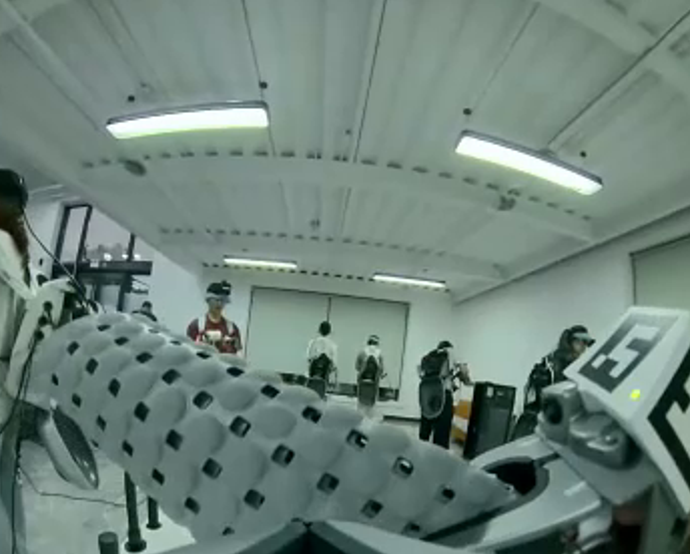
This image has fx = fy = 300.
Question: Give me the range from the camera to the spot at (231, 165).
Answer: Approx. 268.1 centimetres.

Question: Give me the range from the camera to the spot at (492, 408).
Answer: Approx. 303.3 centimetres.

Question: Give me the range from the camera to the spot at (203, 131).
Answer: Approx. 233.8 centimetres.

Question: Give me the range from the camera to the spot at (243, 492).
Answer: Approx. 12.3 centimetres.

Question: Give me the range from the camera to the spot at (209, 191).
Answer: Approx. 319.4 centimetres.

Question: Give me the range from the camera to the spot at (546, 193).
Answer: Approx. 271.2 centimetres.

